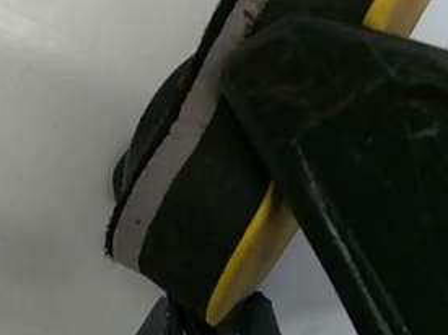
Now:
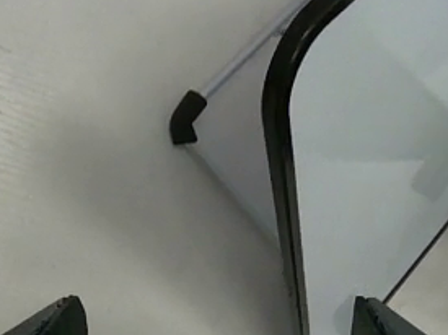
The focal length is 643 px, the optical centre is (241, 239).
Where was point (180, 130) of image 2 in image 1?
[125, 189]
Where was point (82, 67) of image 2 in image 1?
[0, 106]
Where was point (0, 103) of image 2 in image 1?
out of view
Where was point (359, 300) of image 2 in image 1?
on the gripper
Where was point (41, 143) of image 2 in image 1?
out of view
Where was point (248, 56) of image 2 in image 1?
hidden
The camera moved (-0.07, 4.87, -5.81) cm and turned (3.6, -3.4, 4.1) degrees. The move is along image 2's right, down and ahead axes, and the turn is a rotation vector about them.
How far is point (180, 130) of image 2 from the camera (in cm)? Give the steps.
In image 1: (125, 189)
Lens distortion: small
Without the rotation = (125, 189) rotated by (-3.6, 3.4, -4.1) degrees = (162, 237)
Parallax in y = 237 - 130 = 107 px
Pixels from centre = 237 - 239 = -2 px
Depth = (focal length * move down - pixels from centre * move ahead) / parallax = (643 * 4.87 - (-2) * (-5.81)) / 107 = (3131.41 - 11.62) / 107 = 3119.79 / 107 = 29.2 cm
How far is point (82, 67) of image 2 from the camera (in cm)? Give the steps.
In image 1: (0, 106)
Lens distortion: small
Without the rotation = (0, 106) rotated by (-3.6, 3.4, -4.1) degrees = (38, 165)
Parallax in y = 165 - 67 = 98 px
Pixels from centre = 165 - 239 = -74 px
Depth = (focal length * move down - pixels from centre * move ahead) / parallax = (643 * 4.87 - (-74) * (-5.81)) / 98 = (3131.41 - 429.94) / 98 = 2701.47 / 98 = 27.6 cm
